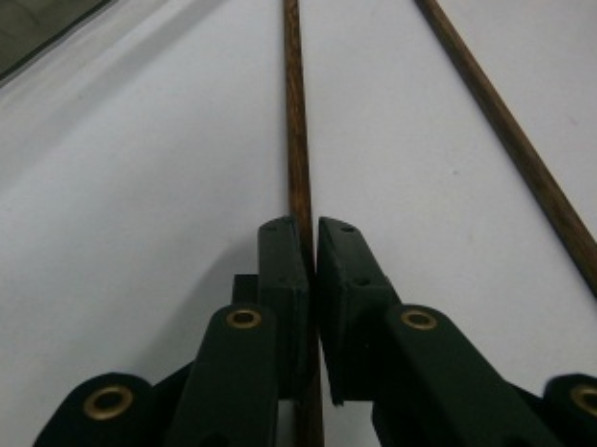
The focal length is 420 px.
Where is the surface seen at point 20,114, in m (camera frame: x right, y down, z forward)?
(-0.087, -0.034, 0.123)

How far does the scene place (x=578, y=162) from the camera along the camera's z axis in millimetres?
140

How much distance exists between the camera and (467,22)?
158 millimetres

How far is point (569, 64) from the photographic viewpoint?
15.6cm

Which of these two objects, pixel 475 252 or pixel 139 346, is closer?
pixel 139 346

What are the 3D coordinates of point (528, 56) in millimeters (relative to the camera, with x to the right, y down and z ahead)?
(82, -60, 155)

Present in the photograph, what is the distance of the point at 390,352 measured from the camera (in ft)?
0.23

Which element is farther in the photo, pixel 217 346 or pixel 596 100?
pixel 596 100

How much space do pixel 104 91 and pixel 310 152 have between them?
0.07 m

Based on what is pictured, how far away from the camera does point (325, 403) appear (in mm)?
86

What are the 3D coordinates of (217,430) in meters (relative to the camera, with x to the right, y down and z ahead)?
(-0.010, 0.025, 0.048)

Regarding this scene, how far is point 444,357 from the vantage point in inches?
2.46

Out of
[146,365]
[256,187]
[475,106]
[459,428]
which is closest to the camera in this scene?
[459,428]

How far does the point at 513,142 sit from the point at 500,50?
0.04m

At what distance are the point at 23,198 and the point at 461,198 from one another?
129 mm

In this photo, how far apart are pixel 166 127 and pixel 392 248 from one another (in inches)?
3.07

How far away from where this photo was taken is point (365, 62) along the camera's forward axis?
0.479 feet

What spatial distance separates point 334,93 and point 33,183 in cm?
9.8

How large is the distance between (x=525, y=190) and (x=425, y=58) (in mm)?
57

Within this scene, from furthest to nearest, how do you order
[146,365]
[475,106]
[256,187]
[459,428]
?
[475,106], [256,187], [146,365], [459,428]

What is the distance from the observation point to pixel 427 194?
129 mm

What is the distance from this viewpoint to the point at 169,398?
60 millimetres

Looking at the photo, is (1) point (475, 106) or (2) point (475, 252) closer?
(2) point (475, 252)
